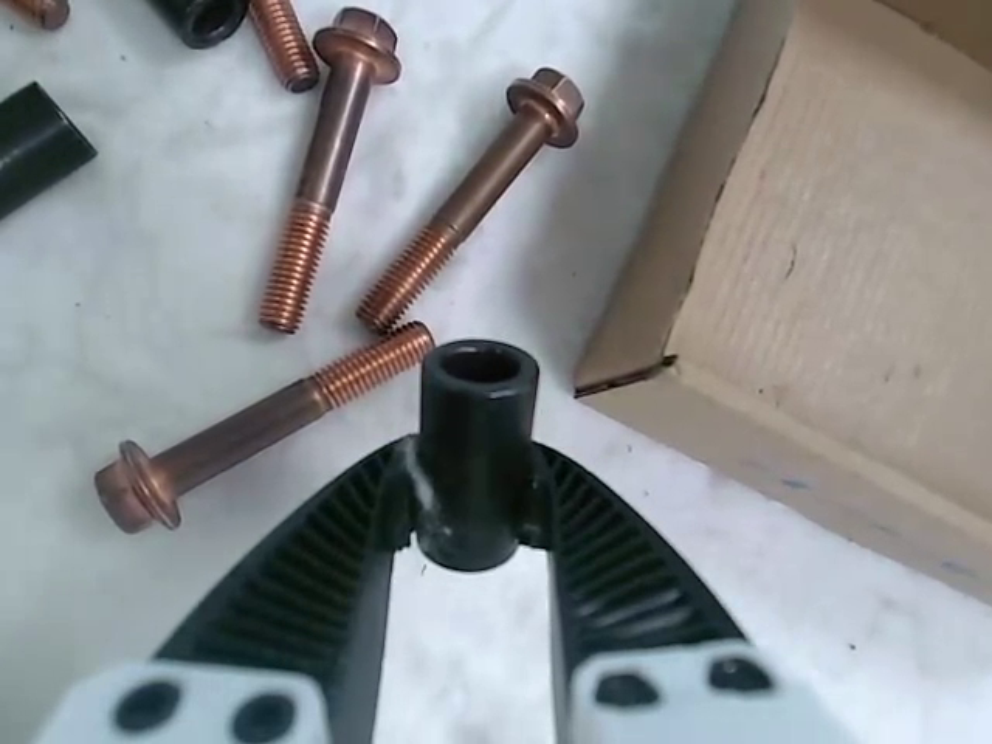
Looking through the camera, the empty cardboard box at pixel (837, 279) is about 21.4 centimeters away.
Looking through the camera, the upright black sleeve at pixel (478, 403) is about 11.6 centimeters away.
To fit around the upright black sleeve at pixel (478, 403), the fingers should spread 2.2 centimeters.
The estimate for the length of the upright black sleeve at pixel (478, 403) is 4.4 centimeters.
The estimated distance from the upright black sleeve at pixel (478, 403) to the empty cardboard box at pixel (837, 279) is 14.7 centimeters.
